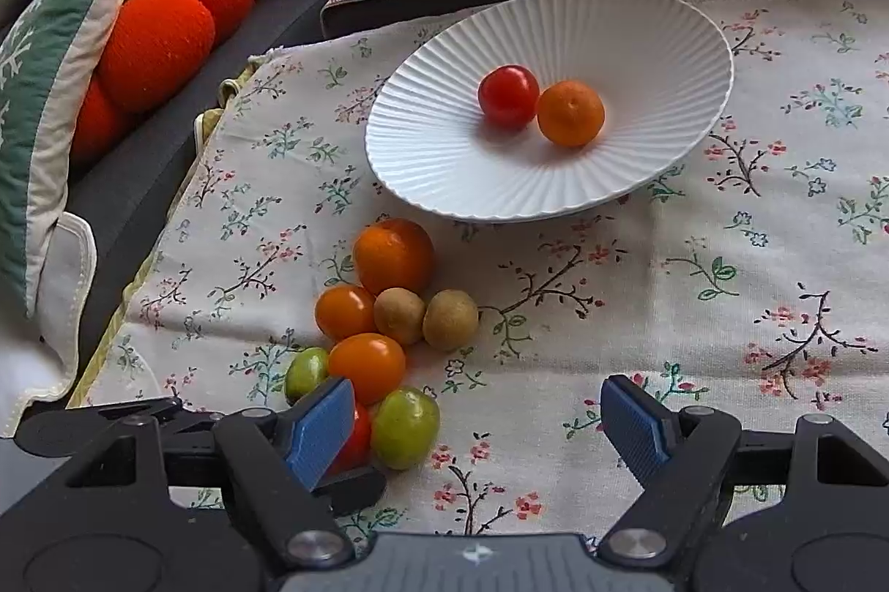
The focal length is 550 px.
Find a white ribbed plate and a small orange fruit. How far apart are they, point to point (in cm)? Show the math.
White ribbed plate: pixel (656, 60), depth ≈ 29.8 cm
Small orange fruit: pixel (571, 113), depth ≈ 28.1 cm
Offset in the image plane ≈ 7.0 cm
Depth offset = 29.8 - 28.1 = 1.7 cm
Total distance = √(offset in the image plane² + depth offset²) = √(7.0² + 1.7²) = 7.2 cm
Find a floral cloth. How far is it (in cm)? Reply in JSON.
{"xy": [855, 252], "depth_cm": 20.5}
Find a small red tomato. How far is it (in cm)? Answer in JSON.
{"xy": [510, 90], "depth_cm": 30.9}
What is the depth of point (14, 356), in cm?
39.2
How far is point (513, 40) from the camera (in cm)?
35.3
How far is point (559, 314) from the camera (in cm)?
24.2
